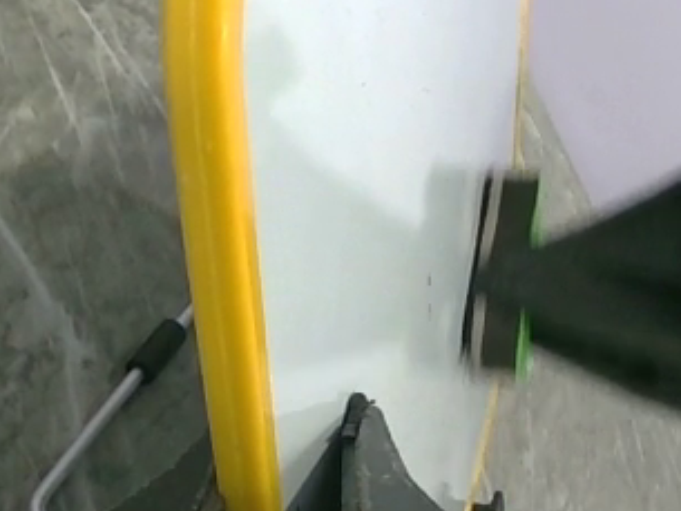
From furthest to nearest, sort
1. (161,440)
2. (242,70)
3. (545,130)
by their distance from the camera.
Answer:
(545,130), (161,440), (242,70)

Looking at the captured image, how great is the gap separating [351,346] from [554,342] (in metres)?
0.179

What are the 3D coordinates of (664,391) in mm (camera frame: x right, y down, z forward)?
(111, 47, 298)

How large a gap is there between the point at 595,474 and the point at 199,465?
533 millimetres

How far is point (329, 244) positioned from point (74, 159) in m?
0.209

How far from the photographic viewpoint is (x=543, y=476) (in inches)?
20.70

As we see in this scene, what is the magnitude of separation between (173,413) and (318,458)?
0.189 meters

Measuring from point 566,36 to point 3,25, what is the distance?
0.644m

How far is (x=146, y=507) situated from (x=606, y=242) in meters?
0.230

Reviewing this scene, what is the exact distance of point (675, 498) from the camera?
716 mm

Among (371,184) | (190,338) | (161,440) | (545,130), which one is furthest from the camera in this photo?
(545,130)

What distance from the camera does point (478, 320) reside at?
0.982 ft

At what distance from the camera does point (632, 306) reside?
282mm

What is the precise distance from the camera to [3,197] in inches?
11.02

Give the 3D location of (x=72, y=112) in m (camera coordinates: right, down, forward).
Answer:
(-0.097, -0.051, 0.319)

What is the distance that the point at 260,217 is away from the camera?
0.311 feet

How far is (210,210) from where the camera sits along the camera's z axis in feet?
0.274

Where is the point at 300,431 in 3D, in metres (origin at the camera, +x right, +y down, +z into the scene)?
(-0.005, 0.023, 0.113)

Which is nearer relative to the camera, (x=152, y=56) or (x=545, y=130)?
(x=152, y=56)

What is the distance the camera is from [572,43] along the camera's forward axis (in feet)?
2.770

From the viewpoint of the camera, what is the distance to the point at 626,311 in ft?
0.924

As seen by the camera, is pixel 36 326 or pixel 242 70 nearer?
pixel 242 70
